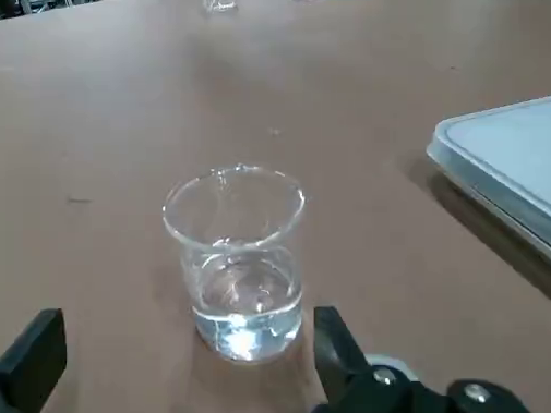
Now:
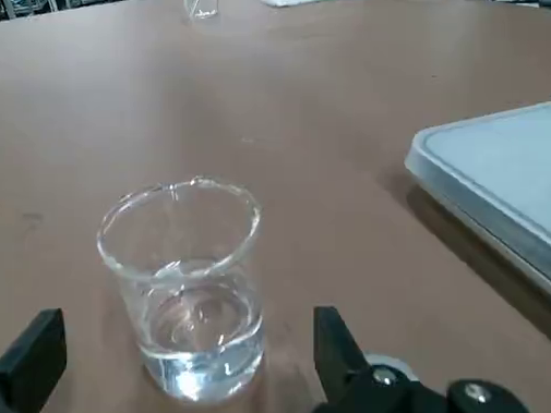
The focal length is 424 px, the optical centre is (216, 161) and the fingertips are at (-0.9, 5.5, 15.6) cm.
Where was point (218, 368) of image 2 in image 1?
[264, 331]
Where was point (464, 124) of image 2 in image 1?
[485, 114]
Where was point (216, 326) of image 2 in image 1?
[259, 296]
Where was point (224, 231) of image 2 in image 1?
[269, 211]
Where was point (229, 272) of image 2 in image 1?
[273, 248]
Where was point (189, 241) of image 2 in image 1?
[236, 220]
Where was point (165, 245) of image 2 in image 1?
[215, 223]
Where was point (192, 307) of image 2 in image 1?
[237, 279]
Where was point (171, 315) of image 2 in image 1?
[220, 284]
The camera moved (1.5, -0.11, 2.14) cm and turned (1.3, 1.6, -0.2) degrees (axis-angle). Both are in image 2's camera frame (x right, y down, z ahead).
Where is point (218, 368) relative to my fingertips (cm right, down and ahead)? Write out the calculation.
Match in image 1: (264, 331)
Lens distortion: small
With the camera's turn undone = (264, 331) rotated by (-1.3, -1.6, 0.2) degrees = (252, 342)
Disparity in x = 252 - 218 = 34 px
Pixels from centre = 252 - 216 = 36 px
Depth = (focal length * move right - pixels from centre * move ahead) / disparity = (424 * 1.5 - 36 * 2.14) / 34 = (636 - 77.04) / 34 = 558.96 / 34 = 16.4 cm
Right of the camera = (x - centre x) * depth / focal length = (218 - 216) * 16.4 / 424 = 0.1 cm
Down from the camera = (y - centre y) * depth / focal length = (368 - 161) * 16.4 / 424 = 8.0 cm
From the fingertips = (right, down, depth) - fingertips = (0.1, 8.0, 16.4) - (-0.9, 5.5, 15.6) = (1.0, 2.5, 0.8) cm
Between the fingers? no
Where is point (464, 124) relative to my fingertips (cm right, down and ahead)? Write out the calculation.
Match in image 1: (485, 114)
Lens distortion: small
With the camera's turn undone = (485, 114) rotated by (-1.3, -1.6, 0.2) degrees = (468, 125)
Disparity in x = 468 - 464 = 4 px, too small to triangulate
Depth ~ 25.4 cm
Right of the camera ~ 15.0 cm
Down from the camera ~ -2.3 cm
From the fingertips = (right, down, depth) - fingertips = (15.0, -2.3, 25.4) - (-0.9, 5.5, 15.6) = (15.9, -7.8, 9.8) cm
Between the fingers? no
